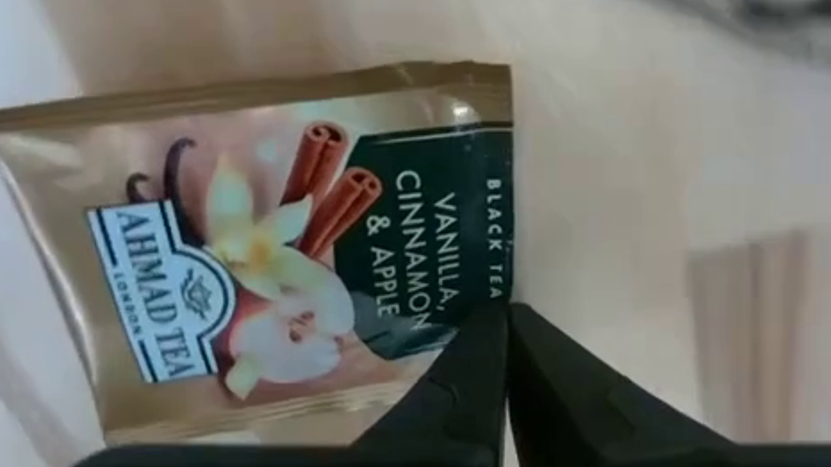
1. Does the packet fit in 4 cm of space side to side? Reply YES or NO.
NO.
